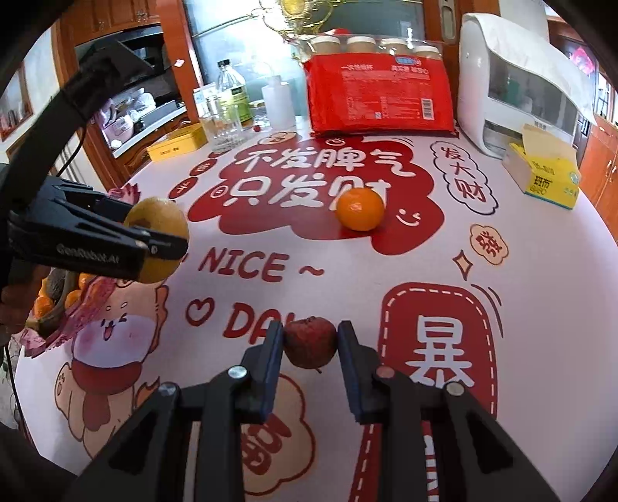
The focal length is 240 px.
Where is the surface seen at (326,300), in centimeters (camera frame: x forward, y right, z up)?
(18.1, 1.2, -2.7)

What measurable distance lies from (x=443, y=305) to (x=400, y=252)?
0.203 ft

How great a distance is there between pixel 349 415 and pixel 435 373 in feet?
0.209

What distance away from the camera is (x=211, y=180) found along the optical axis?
34.0 cm

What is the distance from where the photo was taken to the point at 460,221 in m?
0.216

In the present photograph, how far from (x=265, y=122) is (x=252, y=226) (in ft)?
1.241

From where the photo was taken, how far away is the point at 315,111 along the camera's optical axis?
35.3cm

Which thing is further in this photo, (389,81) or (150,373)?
(389,81)

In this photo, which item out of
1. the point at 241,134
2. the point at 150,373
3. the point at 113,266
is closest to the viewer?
the point at 113,266

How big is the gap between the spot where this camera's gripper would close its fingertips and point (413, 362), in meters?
0.076

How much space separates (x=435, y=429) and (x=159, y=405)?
9.1 centimetres

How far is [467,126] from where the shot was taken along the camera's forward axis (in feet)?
1.077

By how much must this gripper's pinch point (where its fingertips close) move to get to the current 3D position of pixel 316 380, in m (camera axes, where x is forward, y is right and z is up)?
(0.014, 0.003, -0.039)

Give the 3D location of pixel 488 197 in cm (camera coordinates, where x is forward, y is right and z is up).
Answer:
(23.7, 23.5, 8.9)

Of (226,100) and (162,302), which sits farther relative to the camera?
(226,100)

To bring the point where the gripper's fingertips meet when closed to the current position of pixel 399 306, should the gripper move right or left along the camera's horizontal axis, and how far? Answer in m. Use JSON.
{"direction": "right", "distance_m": 0.066}

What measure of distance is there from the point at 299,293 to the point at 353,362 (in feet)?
0.353

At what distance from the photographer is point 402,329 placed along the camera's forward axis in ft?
0.513

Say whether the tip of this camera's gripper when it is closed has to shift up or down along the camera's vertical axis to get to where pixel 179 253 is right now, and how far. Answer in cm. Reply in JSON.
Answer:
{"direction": "up", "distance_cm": 4.6}

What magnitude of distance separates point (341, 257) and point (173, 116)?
5.773 ft

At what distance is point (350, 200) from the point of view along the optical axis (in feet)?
0.672

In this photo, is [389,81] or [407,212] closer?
[407,212]

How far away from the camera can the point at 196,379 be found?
0.489ft

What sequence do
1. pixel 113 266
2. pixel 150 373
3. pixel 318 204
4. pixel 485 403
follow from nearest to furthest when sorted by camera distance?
pixel 113 266
pixel 485 403
pixel 150 373
pixel 318 204

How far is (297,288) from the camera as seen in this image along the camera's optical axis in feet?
0.627

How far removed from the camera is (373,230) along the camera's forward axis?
222mm

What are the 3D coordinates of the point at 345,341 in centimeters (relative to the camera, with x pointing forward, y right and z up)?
(10.0, 1.5, -3.4)
